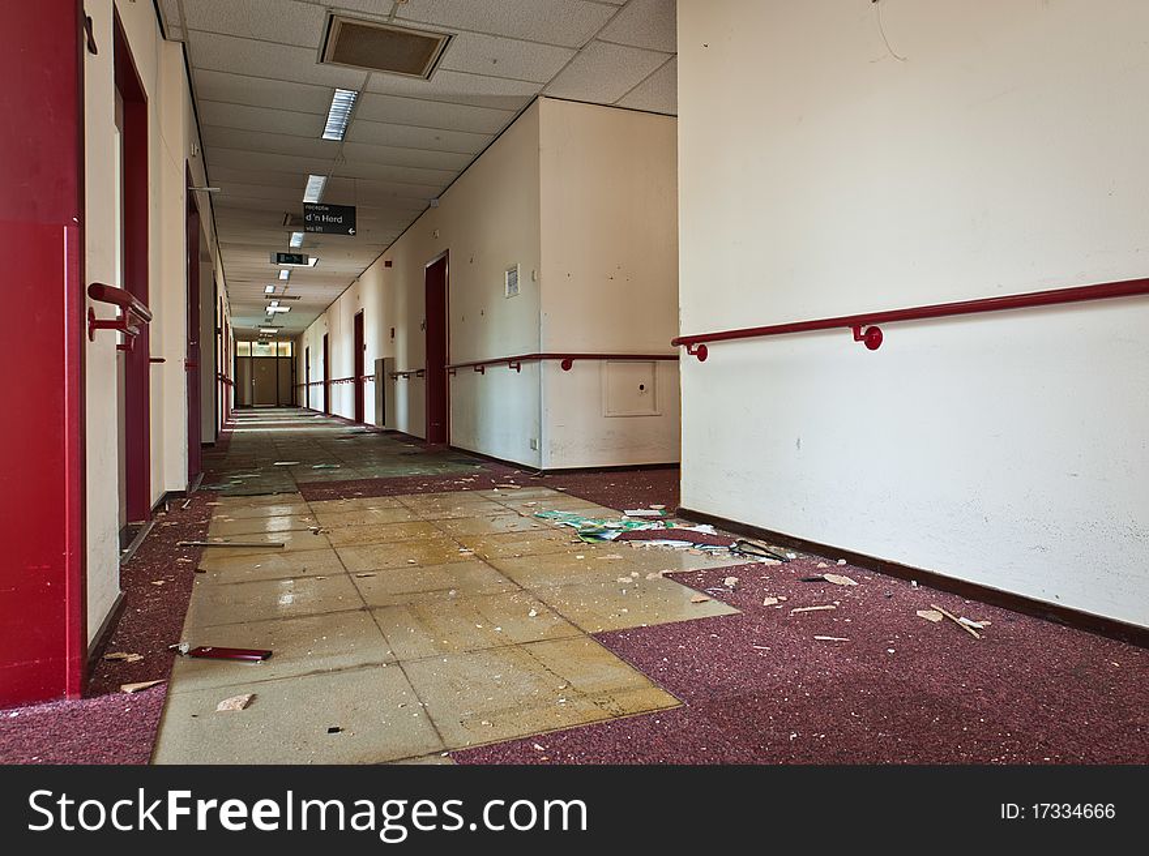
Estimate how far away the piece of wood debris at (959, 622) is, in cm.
227.1
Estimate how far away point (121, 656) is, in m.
2.02
